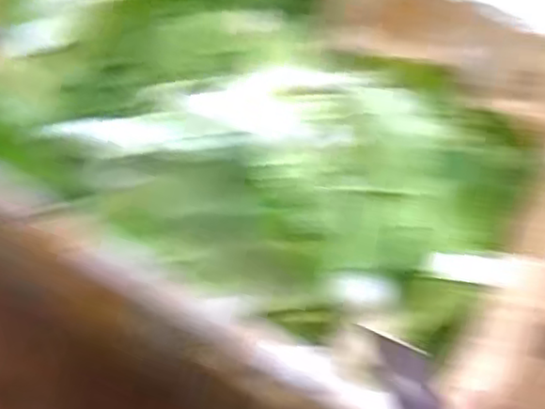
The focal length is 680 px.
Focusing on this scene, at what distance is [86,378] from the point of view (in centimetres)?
76.1

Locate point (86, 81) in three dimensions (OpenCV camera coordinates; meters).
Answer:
(-0.205, -0.135, 0.746)

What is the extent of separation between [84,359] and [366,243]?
1.203 ft

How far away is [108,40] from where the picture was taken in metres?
0.794

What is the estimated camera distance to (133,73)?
76.7cm

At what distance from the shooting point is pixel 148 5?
80.2 cm

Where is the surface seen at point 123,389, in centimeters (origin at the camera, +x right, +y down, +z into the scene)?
(-17.7, 22.0, 79.4)

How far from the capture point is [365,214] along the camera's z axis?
594mm

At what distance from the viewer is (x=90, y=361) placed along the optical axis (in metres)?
0.761

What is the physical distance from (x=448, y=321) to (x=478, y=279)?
44 millimetres

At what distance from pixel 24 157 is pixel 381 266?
34.7cm

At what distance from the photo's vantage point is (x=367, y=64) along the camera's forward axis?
2.456 feet

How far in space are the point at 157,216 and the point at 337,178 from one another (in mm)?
164

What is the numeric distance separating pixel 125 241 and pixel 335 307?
0.617ft

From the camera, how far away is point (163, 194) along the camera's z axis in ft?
1.980

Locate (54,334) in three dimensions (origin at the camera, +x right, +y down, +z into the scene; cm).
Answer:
(-23.6, 14.1, 72.7)

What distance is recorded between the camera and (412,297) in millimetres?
578
